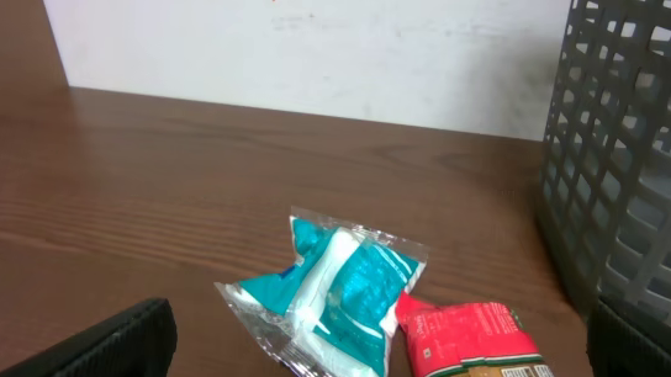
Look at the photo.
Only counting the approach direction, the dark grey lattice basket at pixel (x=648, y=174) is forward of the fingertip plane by 13.9cm.
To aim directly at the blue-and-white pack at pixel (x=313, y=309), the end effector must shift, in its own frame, down.
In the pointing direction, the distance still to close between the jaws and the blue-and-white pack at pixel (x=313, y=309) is 10.2cm.
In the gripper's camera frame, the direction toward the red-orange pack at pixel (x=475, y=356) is down.
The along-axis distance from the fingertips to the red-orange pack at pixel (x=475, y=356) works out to 9.7cm.
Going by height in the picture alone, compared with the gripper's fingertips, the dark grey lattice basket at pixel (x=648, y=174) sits higher.
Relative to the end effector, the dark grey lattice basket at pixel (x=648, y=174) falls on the right.
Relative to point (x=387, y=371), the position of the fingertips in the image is higher.
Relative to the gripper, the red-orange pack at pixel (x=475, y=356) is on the right.
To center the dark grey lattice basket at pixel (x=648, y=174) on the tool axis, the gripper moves 16.5cm right and 2.6cm down.
